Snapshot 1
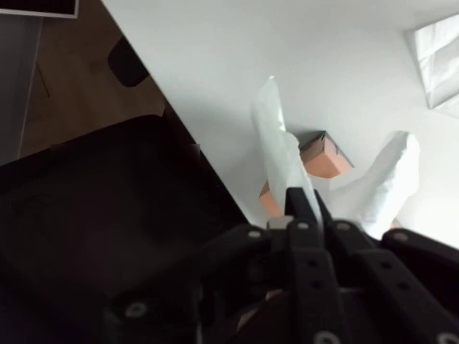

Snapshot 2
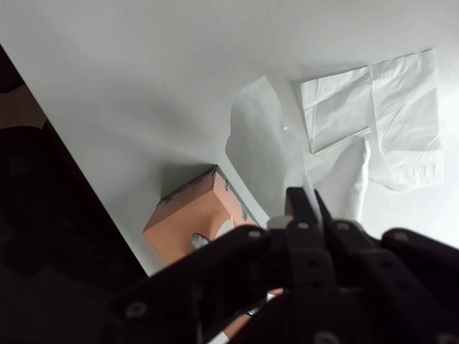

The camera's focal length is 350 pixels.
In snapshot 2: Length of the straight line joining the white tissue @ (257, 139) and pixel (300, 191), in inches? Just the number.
2
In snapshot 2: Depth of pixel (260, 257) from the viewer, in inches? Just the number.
5
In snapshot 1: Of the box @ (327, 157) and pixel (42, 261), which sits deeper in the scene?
pixel (42, 261)
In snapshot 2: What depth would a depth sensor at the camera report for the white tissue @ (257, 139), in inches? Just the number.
8
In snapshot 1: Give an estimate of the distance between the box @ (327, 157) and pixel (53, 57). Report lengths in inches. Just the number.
58
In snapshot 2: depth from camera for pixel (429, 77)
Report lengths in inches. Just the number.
21
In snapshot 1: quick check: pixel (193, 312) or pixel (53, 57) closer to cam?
pixel (193, 312)
